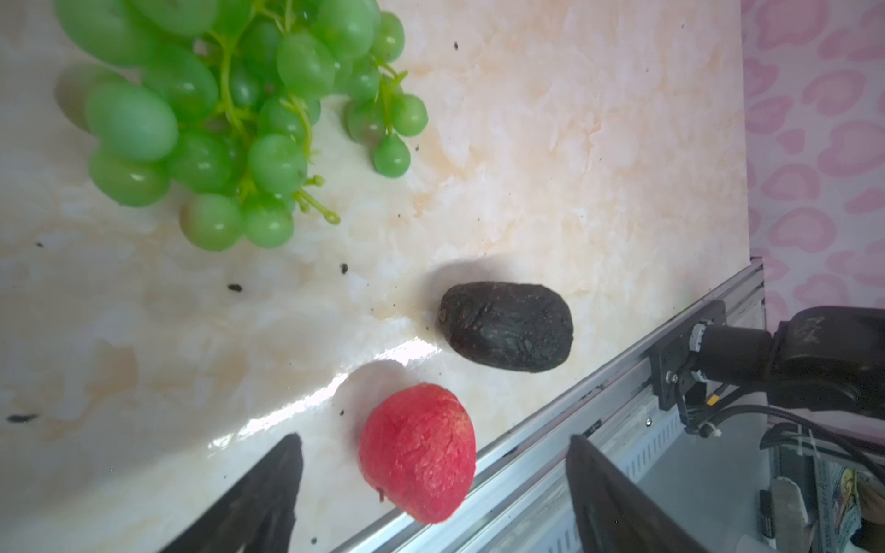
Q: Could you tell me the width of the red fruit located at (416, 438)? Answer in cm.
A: roughly 5.4 centimeters
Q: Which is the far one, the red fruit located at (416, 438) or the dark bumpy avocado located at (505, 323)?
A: the dark bumpy avocado
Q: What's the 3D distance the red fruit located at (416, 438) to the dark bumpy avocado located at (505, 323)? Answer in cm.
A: roughly 6.9 centimeters
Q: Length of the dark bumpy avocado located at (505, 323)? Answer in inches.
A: roughly 3.1 inches
